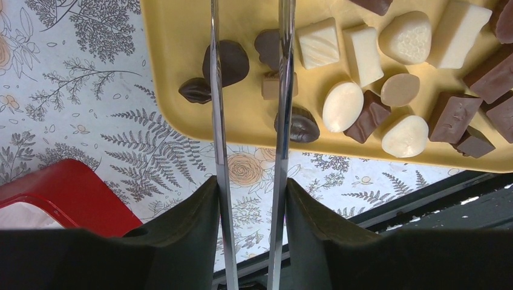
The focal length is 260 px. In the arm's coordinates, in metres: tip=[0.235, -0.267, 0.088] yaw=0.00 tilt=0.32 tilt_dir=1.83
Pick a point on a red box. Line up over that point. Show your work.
Red box: at (72, 193)
Going straight down, the gripper lands at: (263, 119)
Offset right in the image: about -0.183 m
Offset up in the image: about -0.076 m
Image right, in the arm's axes = (cos(yaw), sin(yaw)) = (cos(0.00), sin(0.00)) = (1.000, 0.000)
Image up, in the arm's axes = (-sin(yaw), cos(yaw)) = (0.000, 1.000)
Move = offset right * image right + offset up * image up = -0.183 * (1.000, 0.000) + (-0.076) * (0.000, 1.000) = (-0.183, -0.076) m
New position = tip + move = (0.235, -0.267) + (-0.183, -0.076) = (0.052, -0.343) m
Distance to move = sqrt((-0.183)^2 + (-0.076)^2) = 0.198 m
Lined up already (within 0.02 m)? 0.198 >= 0.02, so no
